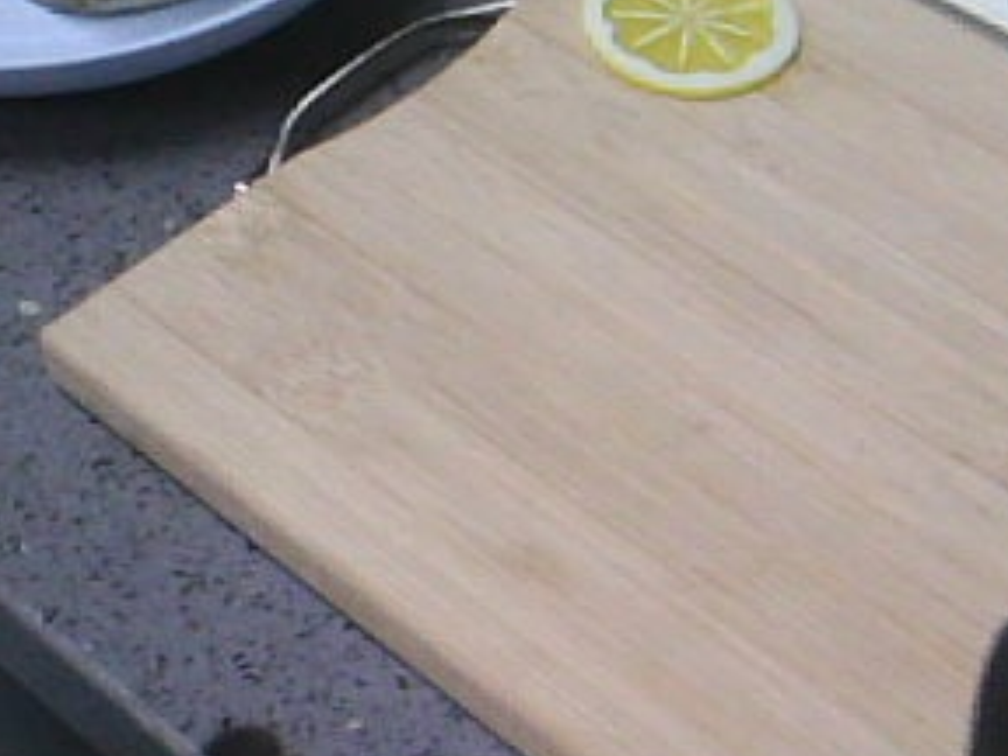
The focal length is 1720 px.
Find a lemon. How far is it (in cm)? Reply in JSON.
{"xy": [687, 22], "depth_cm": 45.6}
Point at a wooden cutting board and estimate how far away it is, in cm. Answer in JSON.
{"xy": [687, 425], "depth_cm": 37.5}
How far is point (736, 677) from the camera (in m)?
0.336
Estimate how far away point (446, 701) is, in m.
0.345
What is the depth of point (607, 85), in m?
0.443
